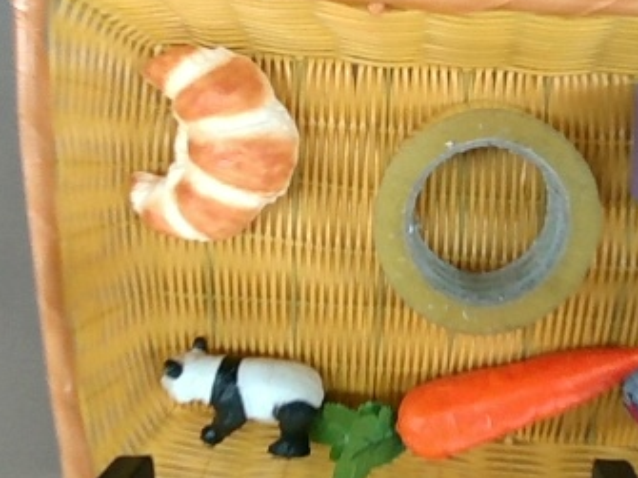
I'd like to know the width of the tape at (503,299). Answer in mm. No need to be exact. Tell me briefly.
Answer:
110 millimeters, roughly.
What's the camera depth reading for the tape at (503,299)? Answer in mm. No need to be exact. Tell me briefly.
Answer:
Estimated at 371 millimeters.
Give me the depth of the carrot at (454,414). Answer in mm. No need to be exact. Tell me briefly.
Answer:
Roughly 401 millimeters.
